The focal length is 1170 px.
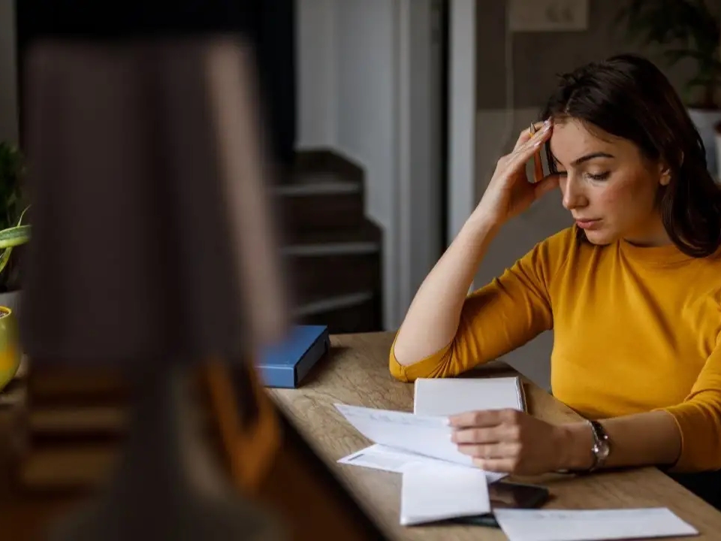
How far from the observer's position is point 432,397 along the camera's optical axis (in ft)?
4.91

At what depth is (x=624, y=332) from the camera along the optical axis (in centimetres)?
157

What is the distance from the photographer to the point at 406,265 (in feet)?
13.3

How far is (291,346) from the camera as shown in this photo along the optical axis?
1605 mm

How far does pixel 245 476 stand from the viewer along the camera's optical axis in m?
0.33

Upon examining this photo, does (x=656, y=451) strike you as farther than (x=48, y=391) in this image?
Yes

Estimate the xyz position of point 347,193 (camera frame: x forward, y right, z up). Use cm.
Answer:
(479, -5, 31)

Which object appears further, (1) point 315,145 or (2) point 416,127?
(1) point 315,145

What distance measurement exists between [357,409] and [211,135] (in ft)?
2.89

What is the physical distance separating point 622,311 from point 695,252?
13 cm

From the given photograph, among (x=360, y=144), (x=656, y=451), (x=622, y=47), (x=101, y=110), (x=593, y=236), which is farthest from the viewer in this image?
(x=360, y=144)

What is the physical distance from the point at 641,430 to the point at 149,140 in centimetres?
103

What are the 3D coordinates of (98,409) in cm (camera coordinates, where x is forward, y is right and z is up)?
(31, -7, -4)

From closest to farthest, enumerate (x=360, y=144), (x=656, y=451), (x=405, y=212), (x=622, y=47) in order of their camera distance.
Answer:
1. (x=656, y=451)
2. (x=622, y=47)
3. (x=405, y=212)
4. (x=360, y=144)

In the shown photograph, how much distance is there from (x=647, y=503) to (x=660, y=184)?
55 cm

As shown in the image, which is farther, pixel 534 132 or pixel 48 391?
pixel 534 132

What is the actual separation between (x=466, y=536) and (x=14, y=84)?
2816mm

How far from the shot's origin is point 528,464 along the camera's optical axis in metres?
1.17

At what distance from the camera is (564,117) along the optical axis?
4.98 feet

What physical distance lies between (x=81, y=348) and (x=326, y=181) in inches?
179

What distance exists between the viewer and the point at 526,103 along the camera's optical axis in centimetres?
335

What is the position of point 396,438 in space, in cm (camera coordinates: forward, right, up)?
(121, 4, -17)

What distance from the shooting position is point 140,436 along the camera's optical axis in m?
0.31
